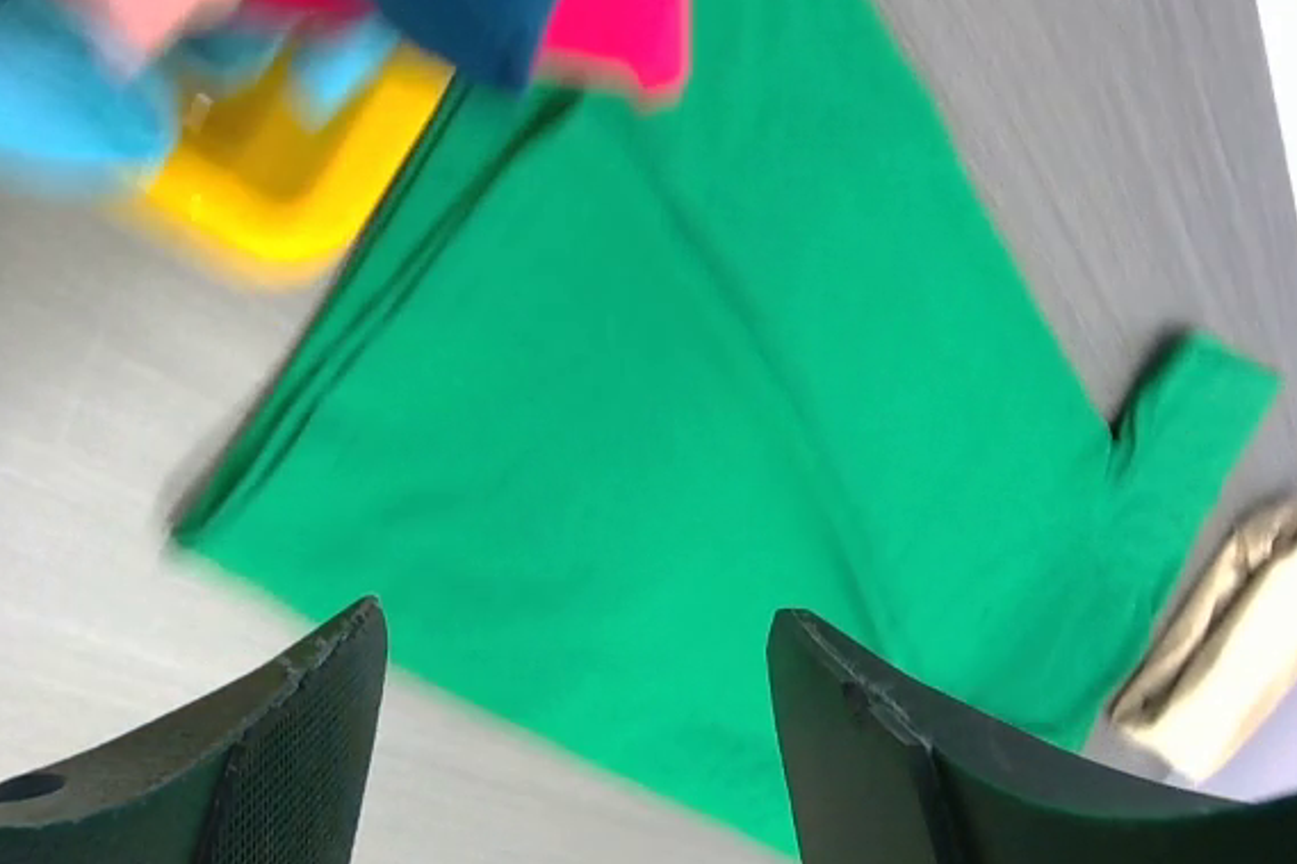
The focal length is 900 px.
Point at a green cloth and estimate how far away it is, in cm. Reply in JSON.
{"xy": [643, 384], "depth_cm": 31.4}
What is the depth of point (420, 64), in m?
0.170
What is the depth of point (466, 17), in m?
0.156
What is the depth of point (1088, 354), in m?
0.448
